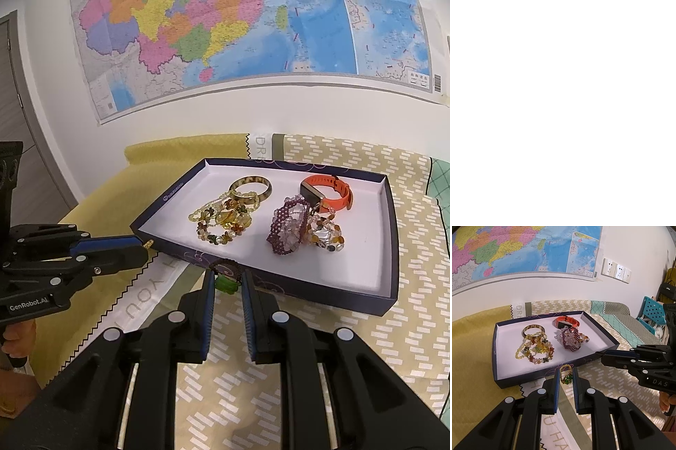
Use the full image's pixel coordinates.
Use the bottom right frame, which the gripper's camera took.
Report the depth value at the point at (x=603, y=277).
420 mm
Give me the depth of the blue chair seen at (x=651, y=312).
655 mm
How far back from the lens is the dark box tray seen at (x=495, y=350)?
194 mm
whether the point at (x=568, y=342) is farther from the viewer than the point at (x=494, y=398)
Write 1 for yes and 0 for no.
1
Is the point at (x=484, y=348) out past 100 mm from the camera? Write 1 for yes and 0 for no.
1
